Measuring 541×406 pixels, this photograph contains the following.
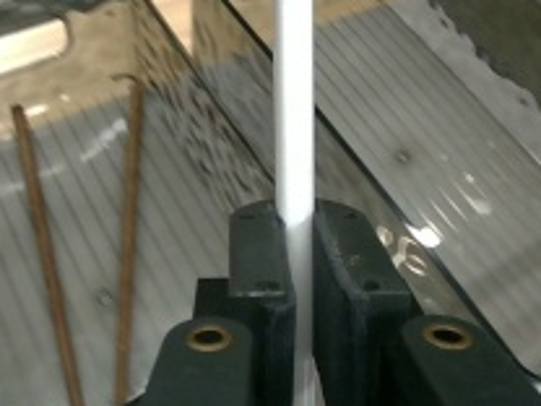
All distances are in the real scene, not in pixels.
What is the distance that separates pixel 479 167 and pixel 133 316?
8.50 inches

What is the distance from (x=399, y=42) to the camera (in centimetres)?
38.6

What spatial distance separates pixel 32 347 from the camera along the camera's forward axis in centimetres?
25.1

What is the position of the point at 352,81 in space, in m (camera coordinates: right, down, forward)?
(0.051, -0.077, 0.362)

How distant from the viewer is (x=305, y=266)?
0.093 meters

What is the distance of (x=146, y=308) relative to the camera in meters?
0.268

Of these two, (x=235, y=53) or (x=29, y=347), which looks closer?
(x=29, y=347)

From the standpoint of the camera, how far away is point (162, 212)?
296mm

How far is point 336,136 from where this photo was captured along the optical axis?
24.4cm

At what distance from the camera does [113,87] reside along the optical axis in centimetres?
33.5

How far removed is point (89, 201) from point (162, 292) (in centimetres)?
6.5

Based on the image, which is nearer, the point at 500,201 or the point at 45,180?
the point at 45,180

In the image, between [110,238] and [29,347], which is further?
[110,238]

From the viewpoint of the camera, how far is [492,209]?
1.067ft

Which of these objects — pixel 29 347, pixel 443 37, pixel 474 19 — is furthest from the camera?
pixel 443 37

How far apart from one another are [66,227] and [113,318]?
0.183ft

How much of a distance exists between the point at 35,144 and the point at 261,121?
0.415 ft

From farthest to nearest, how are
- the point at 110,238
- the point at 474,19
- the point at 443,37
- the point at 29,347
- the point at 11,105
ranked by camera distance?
the point at 443,37 > the point at 474,19 > the point at 11,105 > the point at 110,238 > the point at 29,347

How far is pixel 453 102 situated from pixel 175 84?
182 mm

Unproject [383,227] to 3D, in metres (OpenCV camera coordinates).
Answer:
(0.047, 0.010, 0.238)

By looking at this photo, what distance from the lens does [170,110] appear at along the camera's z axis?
1.008 ft

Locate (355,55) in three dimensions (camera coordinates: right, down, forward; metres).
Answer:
(0.055, -0.096, 0.374)

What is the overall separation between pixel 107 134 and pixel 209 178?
6.8cm
